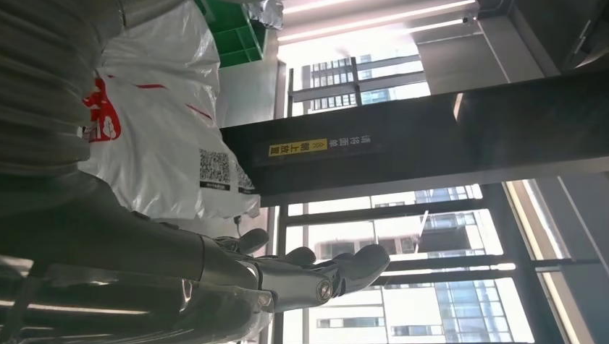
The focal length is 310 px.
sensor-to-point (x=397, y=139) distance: 42.4 cm.
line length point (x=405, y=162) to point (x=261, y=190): 19.7 cm.
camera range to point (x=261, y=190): 43.5 cm.
